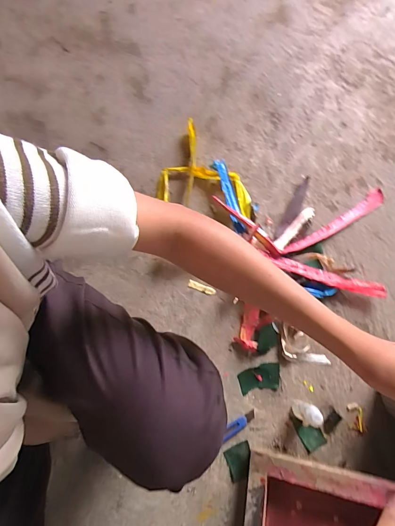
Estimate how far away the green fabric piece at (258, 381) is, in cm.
71.1
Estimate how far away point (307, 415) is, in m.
0.63
